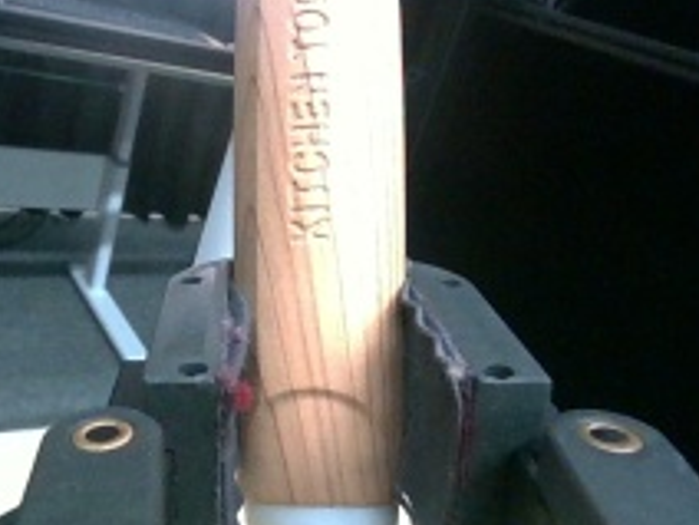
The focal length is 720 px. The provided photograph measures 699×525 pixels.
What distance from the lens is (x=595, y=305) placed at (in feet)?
4.071

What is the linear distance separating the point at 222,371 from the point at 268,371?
0.017 m

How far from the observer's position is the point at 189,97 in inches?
82.46

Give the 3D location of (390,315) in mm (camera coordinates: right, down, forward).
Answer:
(5, 7, 98)

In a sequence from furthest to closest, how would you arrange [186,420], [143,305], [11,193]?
[143,305] → [11,193] → [186,420]

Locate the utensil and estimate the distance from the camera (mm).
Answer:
[318, 216], 96 mm

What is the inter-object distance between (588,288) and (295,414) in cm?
122.2

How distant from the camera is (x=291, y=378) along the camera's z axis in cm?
9.3

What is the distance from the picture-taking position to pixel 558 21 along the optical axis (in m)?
1.278

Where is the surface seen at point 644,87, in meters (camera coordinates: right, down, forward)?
(0.453, -0.270, 1.205)

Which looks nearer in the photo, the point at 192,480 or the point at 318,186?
the point at 192,480

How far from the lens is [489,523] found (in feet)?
0.263

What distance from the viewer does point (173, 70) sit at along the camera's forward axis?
114.4 cm

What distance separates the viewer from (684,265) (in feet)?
3.767

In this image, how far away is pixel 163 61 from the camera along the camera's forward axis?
3.650 feet

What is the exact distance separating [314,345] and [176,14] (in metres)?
1.595

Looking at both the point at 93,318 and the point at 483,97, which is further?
the point at 93,318

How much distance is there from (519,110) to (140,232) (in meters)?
1.317
